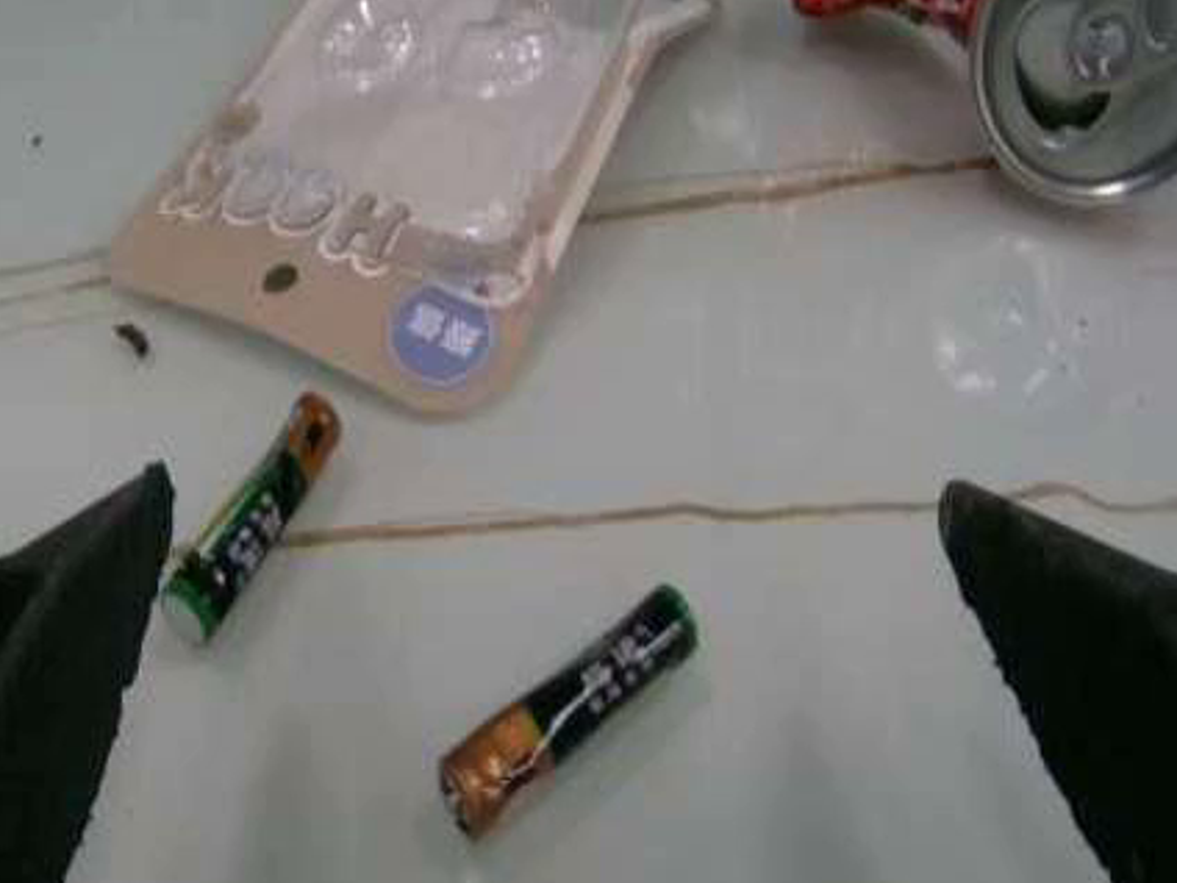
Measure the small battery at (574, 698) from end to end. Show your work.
Real size: about 4.1 cm
Edge pixels: (450, 806), (685, 603)
Size in the image = sqrt((685 - 450)^2 + (806 - 603)^2) = 311 px
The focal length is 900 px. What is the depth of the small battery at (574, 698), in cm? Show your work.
Distance = focal length * real size / size in the image = 900 * 4.1 / 311 = 11.9 cm
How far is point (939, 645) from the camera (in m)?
0.13
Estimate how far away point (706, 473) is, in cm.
15.3
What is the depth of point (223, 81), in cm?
25.2
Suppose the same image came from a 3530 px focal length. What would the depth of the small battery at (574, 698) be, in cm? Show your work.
Distance = focal length * real size / size in the image = 3530 * 4.1 / 311 = 46.5 cm
